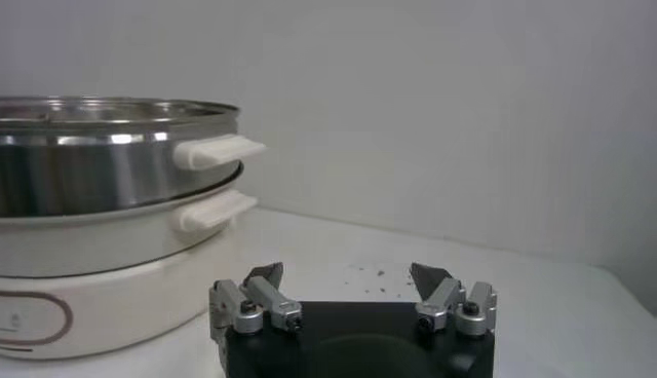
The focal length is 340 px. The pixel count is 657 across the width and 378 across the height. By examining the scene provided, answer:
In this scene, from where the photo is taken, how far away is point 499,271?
19.96 inches

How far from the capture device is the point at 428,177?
0.579 m

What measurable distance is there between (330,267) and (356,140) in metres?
0.233

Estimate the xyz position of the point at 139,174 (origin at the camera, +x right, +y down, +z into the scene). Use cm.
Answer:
(-16.2, -1.4, 28.1)

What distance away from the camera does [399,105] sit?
562 millimetres

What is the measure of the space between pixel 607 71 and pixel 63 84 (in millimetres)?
1077

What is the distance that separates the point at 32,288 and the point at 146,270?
8.5 centimetres

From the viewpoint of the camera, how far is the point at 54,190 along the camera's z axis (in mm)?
254

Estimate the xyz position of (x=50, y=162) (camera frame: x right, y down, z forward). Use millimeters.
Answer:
(-209, -21, 247)

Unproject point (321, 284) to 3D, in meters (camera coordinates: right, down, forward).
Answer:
(-0.014, 0.126, 0.454)

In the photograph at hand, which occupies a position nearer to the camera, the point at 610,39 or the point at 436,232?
the point at 610,39

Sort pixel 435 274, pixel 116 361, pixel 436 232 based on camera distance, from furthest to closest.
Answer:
pixel 436 232, pixel 116 361, pixel 435 274

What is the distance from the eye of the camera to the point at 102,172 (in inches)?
10.43

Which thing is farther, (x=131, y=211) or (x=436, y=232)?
(x=436, y=232)

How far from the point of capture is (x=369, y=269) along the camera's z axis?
0.494 meters

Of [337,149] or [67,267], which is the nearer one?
[67,267]

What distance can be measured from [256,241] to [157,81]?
0.425m

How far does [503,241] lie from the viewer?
570mm

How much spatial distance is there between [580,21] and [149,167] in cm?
56.7

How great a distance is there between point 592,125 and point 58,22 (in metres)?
1.068

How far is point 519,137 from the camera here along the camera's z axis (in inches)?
20.37

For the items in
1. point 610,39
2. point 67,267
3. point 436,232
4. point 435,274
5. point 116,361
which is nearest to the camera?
point 435,274

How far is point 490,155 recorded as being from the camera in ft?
1.766
